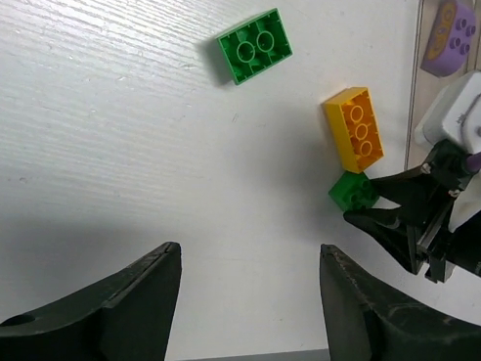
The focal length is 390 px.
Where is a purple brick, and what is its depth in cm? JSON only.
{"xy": [453, 31], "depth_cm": 33.5}
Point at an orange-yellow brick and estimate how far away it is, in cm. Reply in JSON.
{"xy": [349, 110], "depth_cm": 30.6}
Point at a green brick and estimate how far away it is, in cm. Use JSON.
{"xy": [255, 46], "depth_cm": 25.2}
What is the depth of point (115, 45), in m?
0.23
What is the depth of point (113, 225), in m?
0.26
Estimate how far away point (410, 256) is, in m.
0.29
